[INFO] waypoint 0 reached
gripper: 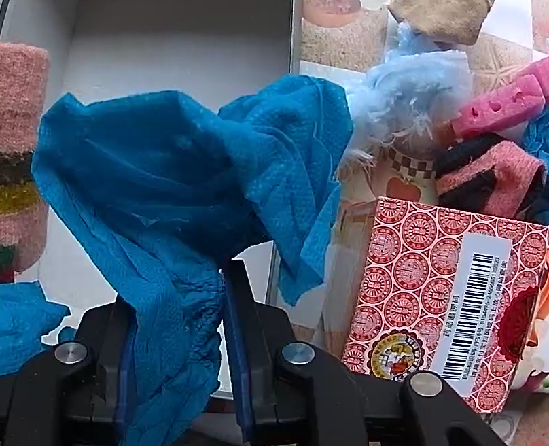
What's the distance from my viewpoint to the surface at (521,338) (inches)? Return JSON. {"answer_in": 5.7}
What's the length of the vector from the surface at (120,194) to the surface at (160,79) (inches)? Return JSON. {"answer_in": 9.4}
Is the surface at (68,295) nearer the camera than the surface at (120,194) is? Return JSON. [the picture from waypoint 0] {"answer": false}
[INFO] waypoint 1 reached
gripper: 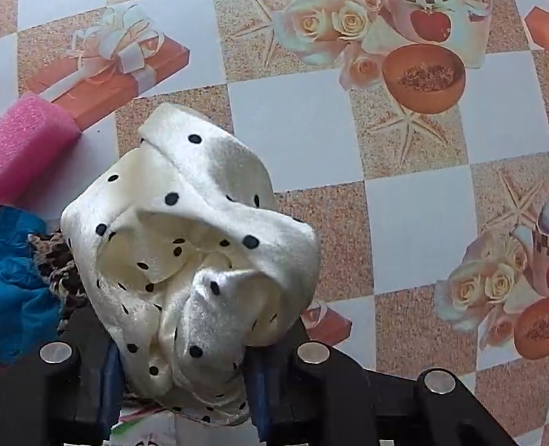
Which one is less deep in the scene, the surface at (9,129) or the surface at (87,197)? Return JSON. {"answer": "surface at (87,197)"}
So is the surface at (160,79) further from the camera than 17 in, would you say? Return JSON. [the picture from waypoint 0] {"answer": false}
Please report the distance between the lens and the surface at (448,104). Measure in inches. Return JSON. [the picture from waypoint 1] {"answer_in": 8.6}
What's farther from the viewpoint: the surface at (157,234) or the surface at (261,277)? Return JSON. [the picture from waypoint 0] {"answer": "surface at (261,277)"}
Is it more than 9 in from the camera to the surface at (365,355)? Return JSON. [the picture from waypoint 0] {"answer": false}
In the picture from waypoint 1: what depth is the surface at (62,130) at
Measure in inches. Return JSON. {"answer_in": 7.6}
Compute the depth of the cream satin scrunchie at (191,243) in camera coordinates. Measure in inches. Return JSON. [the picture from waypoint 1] {"answer_in": 3.2}
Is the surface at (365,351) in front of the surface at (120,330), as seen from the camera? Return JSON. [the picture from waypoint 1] {"answer": false}
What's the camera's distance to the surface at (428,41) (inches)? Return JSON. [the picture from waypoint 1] {"answer_in": 8.6}
